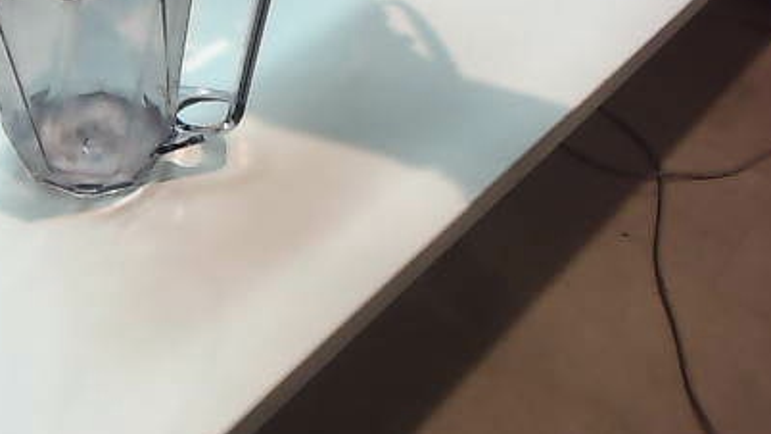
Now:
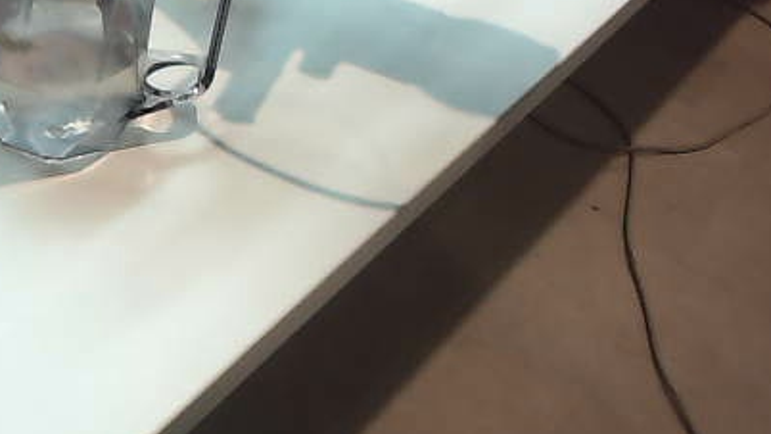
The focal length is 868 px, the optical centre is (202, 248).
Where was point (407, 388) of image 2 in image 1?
[435, 417]
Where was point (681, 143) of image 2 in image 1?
[711, 168]
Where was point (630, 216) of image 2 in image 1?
[660, 242]
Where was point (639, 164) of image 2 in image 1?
[669, 190]
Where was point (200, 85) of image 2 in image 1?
[230, 120]
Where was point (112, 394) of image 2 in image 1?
[145, 427]
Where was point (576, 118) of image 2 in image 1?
[603, 144]
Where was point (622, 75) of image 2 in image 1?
[649, 101]
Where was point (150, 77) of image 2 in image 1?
[181, 113]
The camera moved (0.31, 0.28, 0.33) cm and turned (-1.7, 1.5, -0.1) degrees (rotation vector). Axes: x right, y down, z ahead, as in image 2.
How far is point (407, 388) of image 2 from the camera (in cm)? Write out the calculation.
Match in image 1: (435, 417)
Lens distortion: small
With the camera's turn undone = (435, 417) rotated by (1.7, -1.5, 0.1) degrees = (409, 390)
Parallax in x = 409 - 407 = 2 px, too small to triangulate
Depth by eye: about 120.1 cm
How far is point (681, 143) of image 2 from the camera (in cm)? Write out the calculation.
Match in image 1: (711, 168)
Lens distortion: small
With the camera's turn undone = (711, 168) rotated by (1.7, -1.5, 0.1) degrees = (683, 144)
Parallax in x = 683 - 681 = 2 px, too small to triangulate
Depth by eye: about 156.8 cm
